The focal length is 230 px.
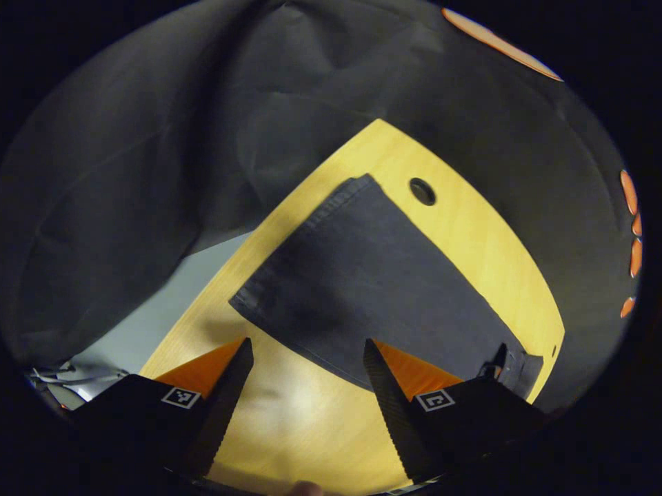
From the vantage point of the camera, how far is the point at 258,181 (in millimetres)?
614

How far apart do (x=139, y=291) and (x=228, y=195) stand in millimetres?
584

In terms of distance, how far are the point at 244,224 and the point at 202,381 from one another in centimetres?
91.1

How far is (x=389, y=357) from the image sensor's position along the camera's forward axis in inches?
4.58

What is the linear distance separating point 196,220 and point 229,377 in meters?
0.71

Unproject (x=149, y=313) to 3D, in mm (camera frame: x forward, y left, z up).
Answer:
(728, 839, -348)

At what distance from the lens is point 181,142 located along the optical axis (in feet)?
1.11

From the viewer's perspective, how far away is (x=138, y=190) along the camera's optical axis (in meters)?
0.33

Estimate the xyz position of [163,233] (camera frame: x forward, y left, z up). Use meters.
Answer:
(0.526, 0.502, 0.054)

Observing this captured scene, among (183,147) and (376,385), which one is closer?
(376,385)

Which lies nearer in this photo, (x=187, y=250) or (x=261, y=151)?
(x=261, y=151)

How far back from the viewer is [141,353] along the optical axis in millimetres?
649

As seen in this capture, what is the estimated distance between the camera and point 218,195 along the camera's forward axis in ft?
2.06

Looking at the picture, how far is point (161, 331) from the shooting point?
722 millimetres

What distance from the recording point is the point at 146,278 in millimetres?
606

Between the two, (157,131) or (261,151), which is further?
(261,151)

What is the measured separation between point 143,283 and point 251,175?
2.045 feet

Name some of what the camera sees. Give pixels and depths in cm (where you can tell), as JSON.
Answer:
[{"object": "cuffs", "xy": [297, 254]}, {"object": "pale floor", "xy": [173, 303], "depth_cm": 77.0}, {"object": "wooden table", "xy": [297, 427]}, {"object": "jeans", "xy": [365, 283]}]
